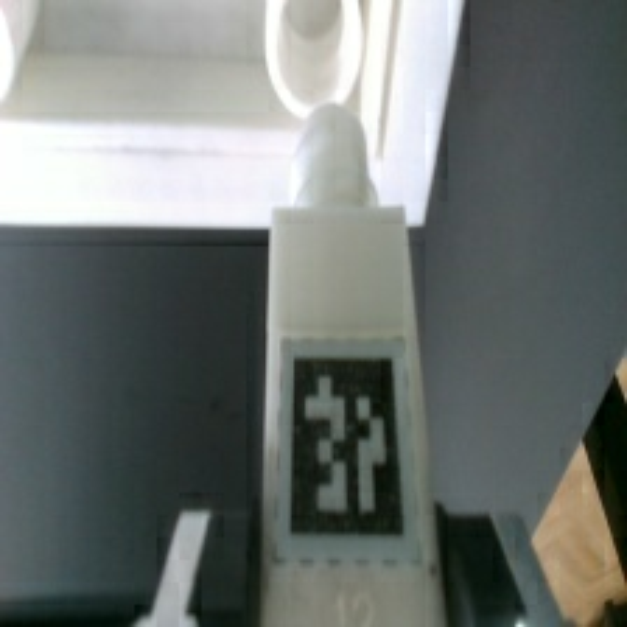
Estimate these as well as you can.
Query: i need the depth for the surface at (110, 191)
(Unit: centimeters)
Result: About 17.1 cm
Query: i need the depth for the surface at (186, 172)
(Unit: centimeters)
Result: About 16.9 cm
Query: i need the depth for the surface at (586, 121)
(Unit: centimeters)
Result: About 20.5 cm
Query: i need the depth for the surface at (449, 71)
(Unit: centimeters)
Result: About 15.7 cm
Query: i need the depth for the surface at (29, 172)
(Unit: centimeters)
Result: About 16.5 cm
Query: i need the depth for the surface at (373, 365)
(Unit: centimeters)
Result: About 8.0 cm
